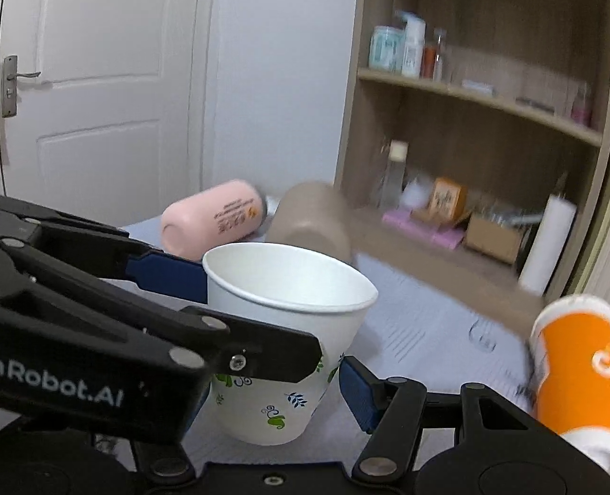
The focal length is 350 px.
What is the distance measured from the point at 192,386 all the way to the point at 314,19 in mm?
1219

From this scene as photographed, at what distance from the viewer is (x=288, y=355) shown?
0.341 ft

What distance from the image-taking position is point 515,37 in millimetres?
602

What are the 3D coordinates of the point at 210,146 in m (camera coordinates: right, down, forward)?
(-0.399, -0.443, 1.444)

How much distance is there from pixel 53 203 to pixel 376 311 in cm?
114.8

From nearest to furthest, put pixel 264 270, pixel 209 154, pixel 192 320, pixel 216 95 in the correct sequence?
1. pixel 192 320
2. pixel 264 270
3. pixel 216 95
4. pixel 209 154

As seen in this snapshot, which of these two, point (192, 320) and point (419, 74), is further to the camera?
point (419, 74)

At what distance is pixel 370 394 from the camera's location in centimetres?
10.0

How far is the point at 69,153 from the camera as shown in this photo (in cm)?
96.4

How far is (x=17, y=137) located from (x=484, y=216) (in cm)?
128.6

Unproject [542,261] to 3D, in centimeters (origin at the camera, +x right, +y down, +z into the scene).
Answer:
(43.7, 1.2, 54.1)

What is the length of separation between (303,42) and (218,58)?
0.428 meters

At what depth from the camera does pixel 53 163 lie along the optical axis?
3.042ft

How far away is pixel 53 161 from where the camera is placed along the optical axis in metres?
0.925

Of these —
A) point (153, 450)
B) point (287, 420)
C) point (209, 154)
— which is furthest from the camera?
point (209, 154)

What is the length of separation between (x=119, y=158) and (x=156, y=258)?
1.211 meters

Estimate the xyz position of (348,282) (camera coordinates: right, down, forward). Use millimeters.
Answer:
(19, 15, 154)

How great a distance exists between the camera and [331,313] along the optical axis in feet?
0.366

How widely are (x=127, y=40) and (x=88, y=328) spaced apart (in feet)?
4.334

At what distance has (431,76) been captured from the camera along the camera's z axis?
612 millimetres

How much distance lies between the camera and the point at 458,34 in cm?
68.8

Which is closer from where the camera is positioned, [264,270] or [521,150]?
[264,270]

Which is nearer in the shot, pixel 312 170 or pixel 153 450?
pixel 153 450
